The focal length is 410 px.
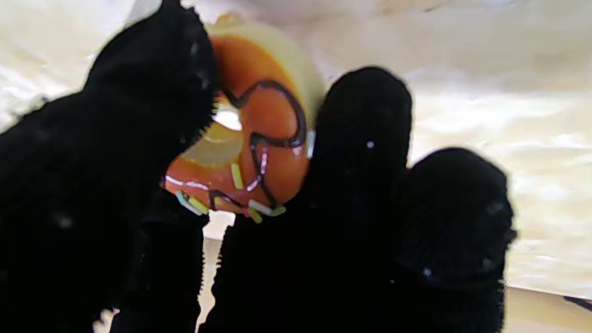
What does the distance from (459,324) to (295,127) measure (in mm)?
58

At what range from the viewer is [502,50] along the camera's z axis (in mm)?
123

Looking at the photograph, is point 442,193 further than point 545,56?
No

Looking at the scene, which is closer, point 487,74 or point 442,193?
point 442,193

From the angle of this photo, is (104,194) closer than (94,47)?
Yes

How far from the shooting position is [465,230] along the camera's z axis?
0.088 m

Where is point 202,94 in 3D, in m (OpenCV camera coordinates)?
(-0.021, -0.016, 0.091)

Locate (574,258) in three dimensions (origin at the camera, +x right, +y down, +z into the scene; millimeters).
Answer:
(164, 57, 276)

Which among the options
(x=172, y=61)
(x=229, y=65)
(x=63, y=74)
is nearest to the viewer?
(x=172, y=61)

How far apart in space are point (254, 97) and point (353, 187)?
0.111ft

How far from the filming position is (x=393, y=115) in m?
0.105

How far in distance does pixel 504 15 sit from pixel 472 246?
5.8cm

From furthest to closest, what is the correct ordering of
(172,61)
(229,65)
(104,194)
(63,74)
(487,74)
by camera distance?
(63,74) → (487,74) → (229,65) → (172,61) → (104,194)

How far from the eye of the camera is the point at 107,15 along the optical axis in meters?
0.127

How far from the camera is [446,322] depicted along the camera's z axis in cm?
9.4

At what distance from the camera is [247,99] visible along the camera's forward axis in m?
0.109

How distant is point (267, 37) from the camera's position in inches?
4.26

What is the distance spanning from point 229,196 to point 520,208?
0.535ft

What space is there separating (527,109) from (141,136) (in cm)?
12.4

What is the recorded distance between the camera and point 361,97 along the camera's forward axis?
0.346 ft

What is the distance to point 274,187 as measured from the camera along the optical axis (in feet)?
0.369

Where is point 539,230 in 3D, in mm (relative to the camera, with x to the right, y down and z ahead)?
(127, 35, 244)
